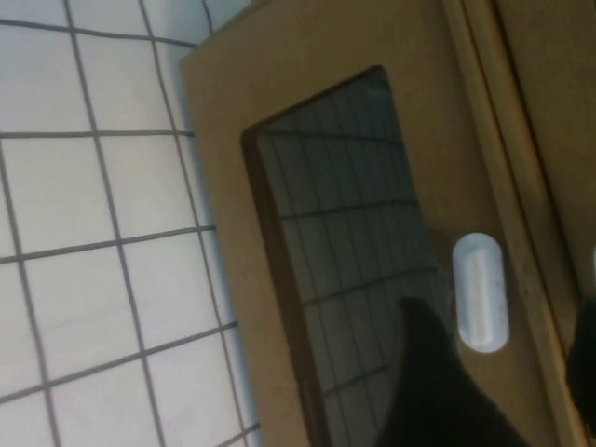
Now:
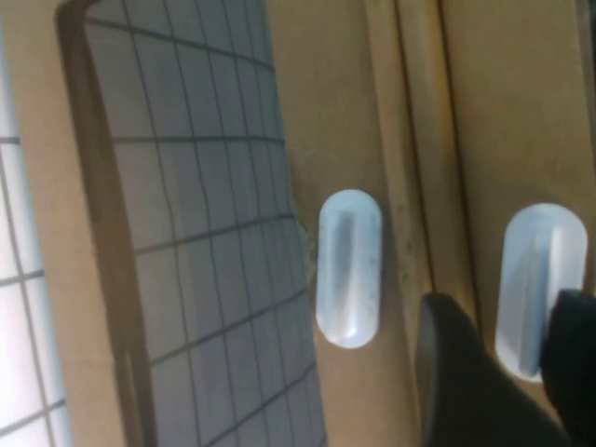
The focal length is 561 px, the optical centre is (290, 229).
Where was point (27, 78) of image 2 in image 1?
[220, 183]
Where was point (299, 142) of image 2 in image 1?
[430, 204]
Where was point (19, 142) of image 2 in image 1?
[215, 228]
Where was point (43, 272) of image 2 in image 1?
[236, 324]
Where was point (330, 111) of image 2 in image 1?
[451, 180]
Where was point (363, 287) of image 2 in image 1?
[493, 303]
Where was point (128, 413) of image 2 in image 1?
[310, 429]
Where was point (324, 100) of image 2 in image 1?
[446, 172]
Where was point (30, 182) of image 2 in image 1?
[224, 257]
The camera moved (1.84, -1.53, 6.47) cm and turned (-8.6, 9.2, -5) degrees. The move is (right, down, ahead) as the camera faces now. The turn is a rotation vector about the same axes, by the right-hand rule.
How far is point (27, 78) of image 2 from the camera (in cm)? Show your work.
Same point in image 1: (220, 183)
Lens distortion: small
Corrected for the turn = (220, 183) rotated by (8.6, -9.2, 5) degrees = (131, 83)
Shift in x = 131 - 27 = 104 px
Pixels from centre = 131 - 290 = -159 px
Depth = (focal length × move right - pixels from centre × move ahead) / shift = (561 × 1.84 - (-159) × 6.47) / 104 = (1032.24 - (-1028.73)) / 104 = 2060.97 / 104 = 19.8 cm
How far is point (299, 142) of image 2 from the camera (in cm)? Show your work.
Same point in image 1: (430, 204)
Lens distortion: small
Corrected for the turn = (430, 204) rotated by (8.6, -9.2, 5) degrees = (344, 129)
Shift in x = 344 - 299 = 45 px
Pixels from centre = 344 - 290 = 54 px
Depth = (focal length × move right - pixels from centre × move ahead) / shift = (561 × 1.84 - 54 × 6.47) / 45 = (1032.24 - 349.38) / 45 = 682.86 / 45 = 15.2 cm
